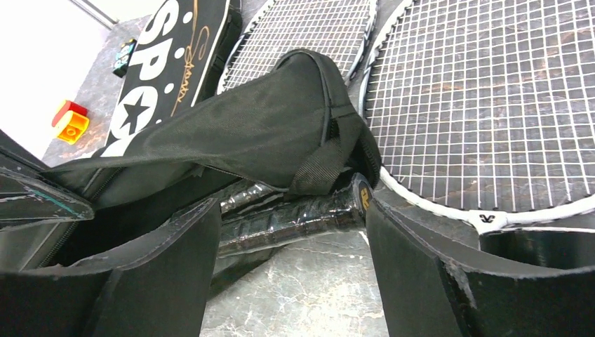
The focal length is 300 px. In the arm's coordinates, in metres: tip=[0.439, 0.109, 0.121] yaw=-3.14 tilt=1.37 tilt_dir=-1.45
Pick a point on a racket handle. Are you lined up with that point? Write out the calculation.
Racket handle: pixel (311, 217)
Spot straight below the gripper: (311, 214)
Gap right in the picture ≈ 0.000 m
Gap up in the picture ≈ -0.001 m
Picture right, in the arm's axes = (cos(yaw), sin(yaw)) = (cos(-3.14), sin(-3.14)) = (-1.000, -0.002)
Picture up, in the arm's axes = (-sin(yaw), cos(yaw)) = (0.002, -1.000)
Move = gap right × picture right + gap up × picture up = 0.000 × (-1.000, -0.002) + (-0.001) × (0.002, -1.000) = (0.000, 0.001) m
Target = tip + move = (0.439, 0.109) + (0.000, 0.001) = (0.439, 0.110) m
Distance to move = √(0.000² + 0.001²) = 0.001 m
Lined up (within 0.02 m)? 0.001 < 0.02, so yes
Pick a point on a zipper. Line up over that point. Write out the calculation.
Zipper: pixel (92, 199)
Spot straight below the gripper: (311, 214)
Gap right in the picture ≈ -0.156 m
Gap up in the picture ≈ 0.024 m
Picture right, in the arm's axes = (cos(yaw), sin(yaw)) = (cos(-3.14), sin(-3.14)) = (-1.000, -0.002)
Picture up, in the arm's axes = (-sin(yaw), cos(yaw)) = (0.002, -1.000)
Move = gap right × picture right + gap up × picture up = -0.156 × (-1.000, -0.002) + 0.024 × (0.002, -1.000) = (0.156, -0.024) m
Target = tip + move = (0.439, 0.109) + (0.156, -0.024) = (0.595, 0.085) m
Distance to move = √(0.156² + (-0.024)²) = 0.158 m
Lined up to begin with (within 0.02 m)? 0.158 ≥ 0.02, so no
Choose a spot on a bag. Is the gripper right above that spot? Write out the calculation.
Bag: pixel (278, 133)
Spot straight below the gripper: (311, 214)
Gap right in the picture ≈ -0.004 m
Gap up in the picture ≈ 0.038 m
Picture right, in the arm's axes = (cos(yaw), sin(yaw)) = (cos(-3.14), sin(-3.14)) = (-1.000, -0.002)
Picture up, in the arm's axes = (-sin(yaw), cos(yaw)) = (0.002, -1.000)
Move = gap right × picture right + gap up × picture up = -0.004 × (-1.000, -0.002) + 0.038 × (0.002, -1.000) = (0.004, -0.038) m
Target = tip + move = (0.439, 0.109) + (0.004, -0.038) = (0.443, 0.071) m
Distance to move = √(0.004² + (-0.038)²) = 0.038 m
Lined up (within 0.02 m)? 0.038 ≥ 0.02, so no
